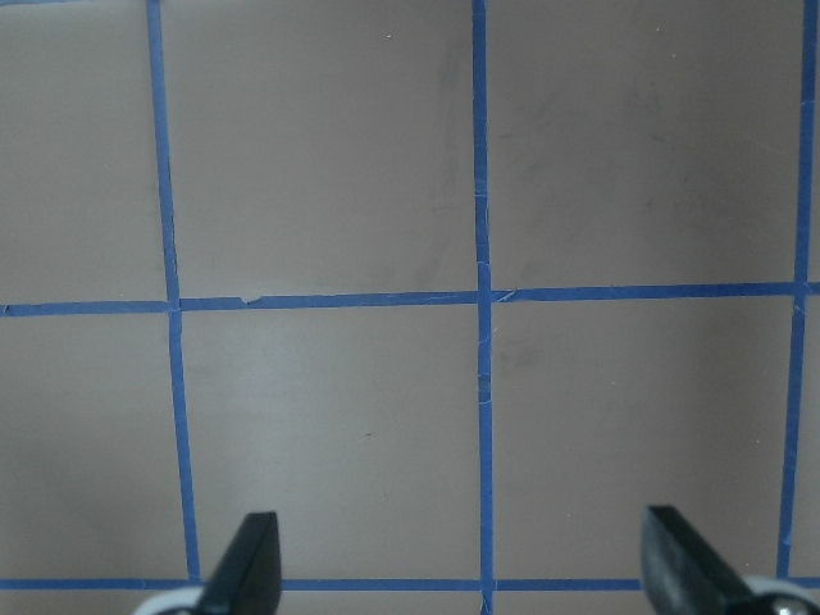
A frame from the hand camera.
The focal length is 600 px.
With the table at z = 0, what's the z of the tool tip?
30.5 centimeters.
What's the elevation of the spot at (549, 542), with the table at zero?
0.0 centimeters.
